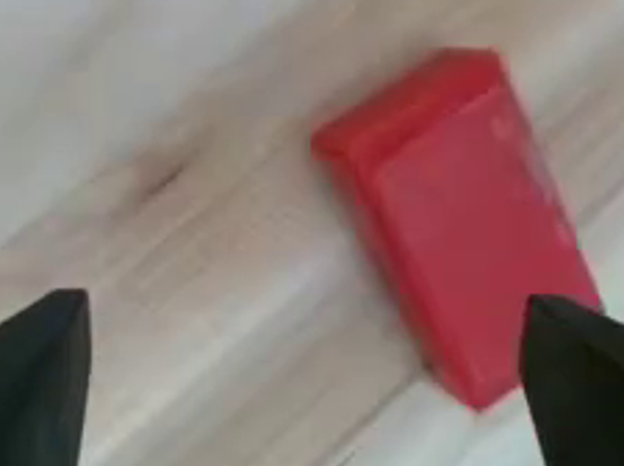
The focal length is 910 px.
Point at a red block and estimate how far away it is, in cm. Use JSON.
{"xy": [456, 223], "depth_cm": 16.3}
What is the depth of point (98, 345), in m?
0.163
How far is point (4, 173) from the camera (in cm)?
15.3
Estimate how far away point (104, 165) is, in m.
0.158
